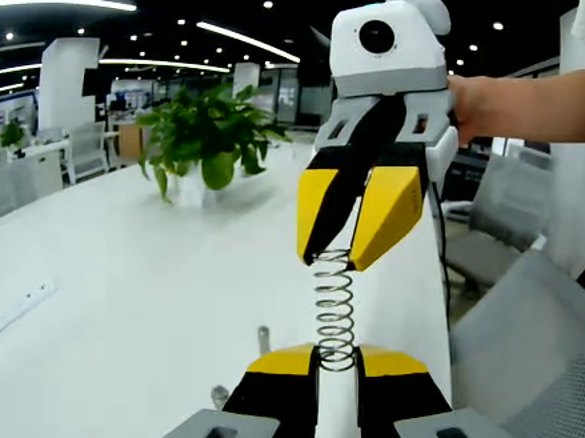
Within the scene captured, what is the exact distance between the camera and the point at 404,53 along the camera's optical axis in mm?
141

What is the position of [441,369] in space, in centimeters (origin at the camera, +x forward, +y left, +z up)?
(26.1, -16.8, -17.7)

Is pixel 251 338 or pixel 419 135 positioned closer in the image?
pixel 419 135

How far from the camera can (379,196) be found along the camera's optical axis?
4.36 inches

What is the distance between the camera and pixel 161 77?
541.0 cm

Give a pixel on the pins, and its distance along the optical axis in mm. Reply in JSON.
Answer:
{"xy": [263, 337], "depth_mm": 252}

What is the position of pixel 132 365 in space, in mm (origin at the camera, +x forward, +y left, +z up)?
(248, 185, -159)

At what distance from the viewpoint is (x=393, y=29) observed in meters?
0.14

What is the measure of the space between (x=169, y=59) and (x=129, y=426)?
6969mm

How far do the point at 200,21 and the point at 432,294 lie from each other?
19.281 feet

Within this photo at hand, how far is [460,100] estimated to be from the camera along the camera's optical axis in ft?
0.60

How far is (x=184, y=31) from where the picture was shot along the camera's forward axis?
4.56 m

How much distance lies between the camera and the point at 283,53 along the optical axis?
540.7 cm

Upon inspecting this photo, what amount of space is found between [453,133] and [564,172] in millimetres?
2229

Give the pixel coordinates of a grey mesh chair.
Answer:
(544,368)

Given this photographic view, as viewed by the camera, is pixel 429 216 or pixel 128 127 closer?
pixel 429 216

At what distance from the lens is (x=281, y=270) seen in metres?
0.45

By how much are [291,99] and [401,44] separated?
19.927ft

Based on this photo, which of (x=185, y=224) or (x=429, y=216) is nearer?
(x=185, y=224)
